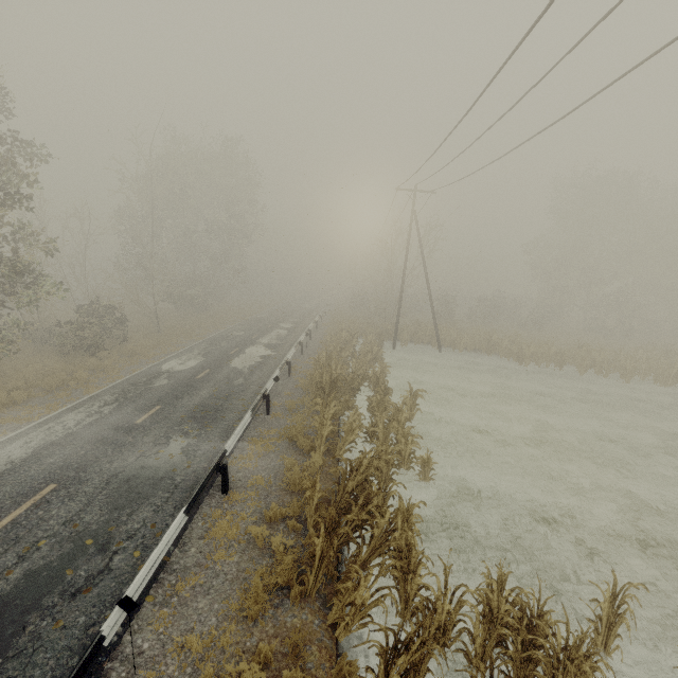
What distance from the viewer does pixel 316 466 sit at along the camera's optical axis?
396 inches

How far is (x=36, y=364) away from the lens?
704 inches

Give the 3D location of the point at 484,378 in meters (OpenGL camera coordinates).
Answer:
(9.29, -2.53, -21.62)

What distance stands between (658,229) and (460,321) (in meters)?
20.8

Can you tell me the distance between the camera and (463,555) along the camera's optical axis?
321 inches

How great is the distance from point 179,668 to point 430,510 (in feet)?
22.3

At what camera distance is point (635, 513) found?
9.94 metres

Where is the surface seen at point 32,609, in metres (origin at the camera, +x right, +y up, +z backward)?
(-5.16, -4.56, -5.71)

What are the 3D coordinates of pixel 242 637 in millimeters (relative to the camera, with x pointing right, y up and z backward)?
(-1615, -4969, -5648)

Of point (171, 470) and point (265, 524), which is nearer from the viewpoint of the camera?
point (265, 524)

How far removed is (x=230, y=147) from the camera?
113ft

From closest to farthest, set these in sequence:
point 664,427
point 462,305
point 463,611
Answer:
point 463,611
point 664,427
point 462,305

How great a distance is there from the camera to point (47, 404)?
14.2m

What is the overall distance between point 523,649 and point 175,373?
57.1 feet

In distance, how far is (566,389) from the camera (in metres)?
20.1

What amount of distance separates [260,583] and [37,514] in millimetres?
5777

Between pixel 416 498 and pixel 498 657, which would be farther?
pixel 416 498

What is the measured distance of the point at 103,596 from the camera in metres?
6.02

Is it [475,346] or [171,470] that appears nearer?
[171,470]

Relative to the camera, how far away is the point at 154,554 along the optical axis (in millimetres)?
6035

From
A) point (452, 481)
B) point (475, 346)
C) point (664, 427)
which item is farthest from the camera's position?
point (475, 346)

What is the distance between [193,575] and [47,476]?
558 centimetres
